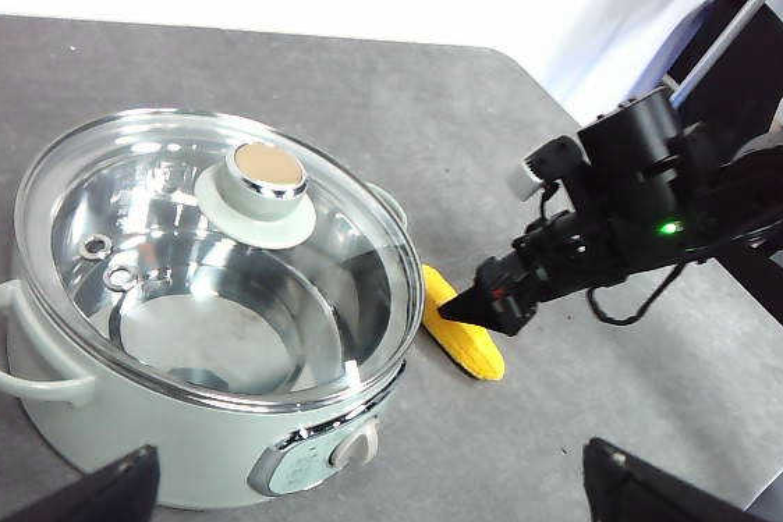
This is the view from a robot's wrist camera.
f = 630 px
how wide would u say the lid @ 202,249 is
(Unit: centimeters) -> 23.4 centimeters
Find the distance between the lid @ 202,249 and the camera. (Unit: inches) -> 18.1 inches
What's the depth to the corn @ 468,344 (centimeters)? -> 56.7 centimeters
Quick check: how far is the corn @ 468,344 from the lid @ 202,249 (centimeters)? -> 24.5 centimeters
